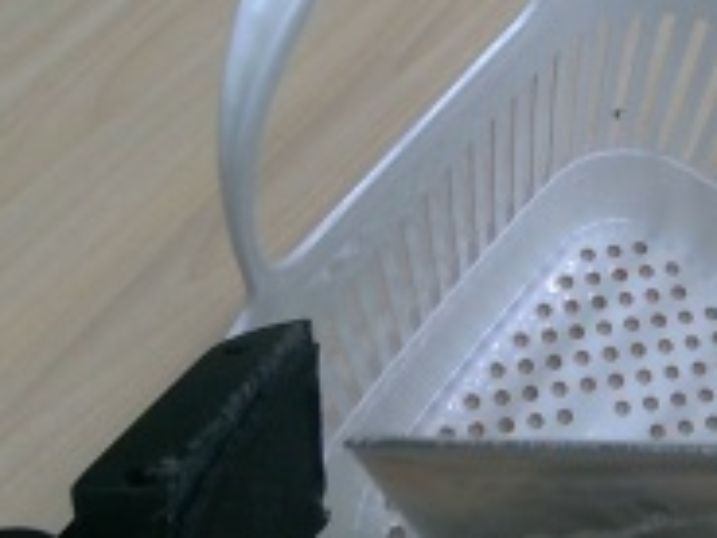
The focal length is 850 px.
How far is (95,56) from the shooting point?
1.044 feet

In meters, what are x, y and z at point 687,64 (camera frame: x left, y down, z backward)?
(-0.083, -0.052, -0.203)

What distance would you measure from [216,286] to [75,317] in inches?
1.61

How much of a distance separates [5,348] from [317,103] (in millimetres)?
122

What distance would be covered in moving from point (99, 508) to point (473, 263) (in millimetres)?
165

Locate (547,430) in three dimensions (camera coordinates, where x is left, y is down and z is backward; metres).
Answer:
(-0.054, 0.046, -0.233)

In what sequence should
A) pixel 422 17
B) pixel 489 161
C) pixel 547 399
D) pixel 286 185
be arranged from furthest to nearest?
pixel 422 17 > pixel 286 185 > pixel 547 399 > pixel 489 161

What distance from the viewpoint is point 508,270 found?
0.24 meters

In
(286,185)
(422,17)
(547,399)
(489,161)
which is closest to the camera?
(489,161)

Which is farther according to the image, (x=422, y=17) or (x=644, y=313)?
(x=422, y=17)

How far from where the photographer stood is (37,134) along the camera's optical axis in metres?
0.30

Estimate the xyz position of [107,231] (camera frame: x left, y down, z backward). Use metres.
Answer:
(0.075, -0.011, -0.285)

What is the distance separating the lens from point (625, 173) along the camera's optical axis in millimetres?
244

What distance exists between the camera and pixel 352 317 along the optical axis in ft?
0.60

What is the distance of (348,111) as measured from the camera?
29.7 cm

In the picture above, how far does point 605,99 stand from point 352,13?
5.01 inches

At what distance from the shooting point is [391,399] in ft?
0.73

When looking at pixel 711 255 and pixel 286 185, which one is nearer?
pixel 711 255

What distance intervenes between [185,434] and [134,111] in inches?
9.61

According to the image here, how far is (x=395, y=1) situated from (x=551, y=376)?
15.5 centimetres

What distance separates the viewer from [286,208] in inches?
11.11

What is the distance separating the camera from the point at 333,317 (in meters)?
0.17

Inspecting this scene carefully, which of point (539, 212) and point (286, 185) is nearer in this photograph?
point (539, 212)
